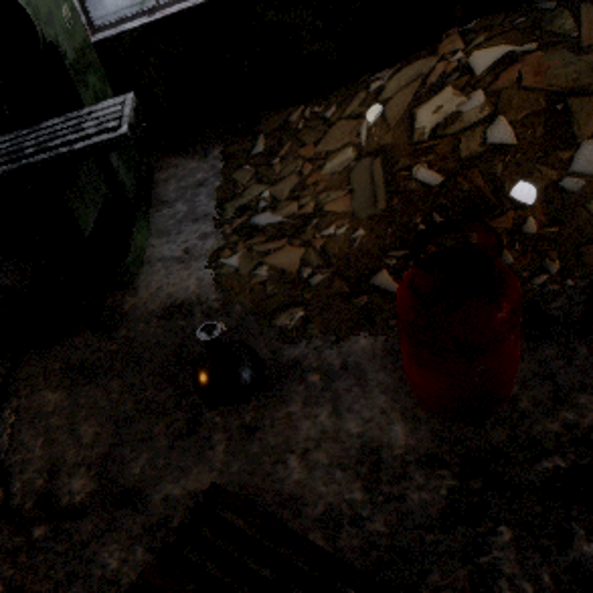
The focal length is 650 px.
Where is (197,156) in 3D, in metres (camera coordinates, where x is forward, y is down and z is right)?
(5.47, -1.15, -0.86)

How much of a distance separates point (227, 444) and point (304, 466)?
43 centimetres

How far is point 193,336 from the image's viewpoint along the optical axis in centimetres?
394

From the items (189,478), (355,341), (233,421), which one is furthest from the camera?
(355,341)

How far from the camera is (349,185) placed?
4.43m

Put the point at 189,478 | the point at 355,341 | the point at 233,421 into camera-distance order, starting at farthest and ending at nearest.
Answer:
1. the point at 355,341
2. the point at 233,421
3. the point at 189,478

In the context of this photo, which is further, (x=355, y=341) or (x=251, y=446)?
(x=355, y=341)

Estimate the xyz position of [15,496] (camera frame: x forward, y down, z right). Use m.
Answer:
(3.31, 1.13, -1.56)

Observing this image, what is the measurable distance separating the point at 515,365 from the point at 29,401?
2.72 metres

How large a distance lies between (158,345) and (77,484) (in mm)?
1020

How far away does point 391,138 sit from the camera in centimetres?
442

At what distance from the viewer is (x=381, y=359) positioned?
11.6ft

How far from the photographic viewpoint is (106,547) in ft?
9.85

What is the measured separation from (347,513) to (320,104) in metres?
3.38

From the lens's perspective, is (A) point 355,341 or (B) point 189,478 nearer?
(B) point 189,478

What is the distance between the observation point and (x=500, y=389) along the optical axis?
9.96 ft

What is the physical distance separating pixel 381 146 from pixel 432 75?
548 millimetres

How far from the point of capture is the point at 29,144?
3.82m

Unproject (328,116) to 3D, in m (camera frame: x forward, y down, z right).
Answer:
(5.10, -1.32, 0.19)

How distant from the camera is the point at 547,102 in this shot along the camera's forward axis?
399 cm

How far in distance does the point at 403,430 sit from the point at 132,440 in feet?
4.67

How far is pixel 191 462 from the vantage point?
3.28 meters
